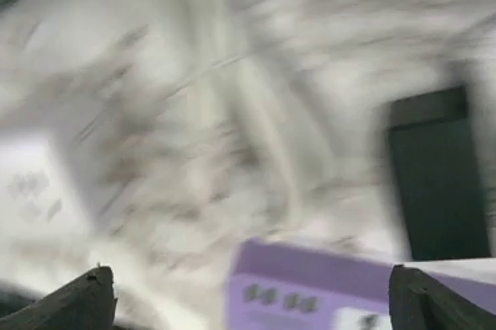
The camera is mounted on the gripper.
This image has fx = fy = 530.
(1) The white cube-shaped socket adapter gets reached by a sideways scan starting at the image centre if the scan goes which way, left or right?
Solution: left
(2) Assuming grippers parked at each side edge of the image and the closer one picks things up, will the right gripper pick up the white cube-shaped socket adapter?
Solution: no
(3) In pixel coordinates with the origin at the top-left and y increasing downward, which has the smaller y value: the purple power strip or the white cube-shaped socket adapter?
Solution: the white cube-shaped socket adapter
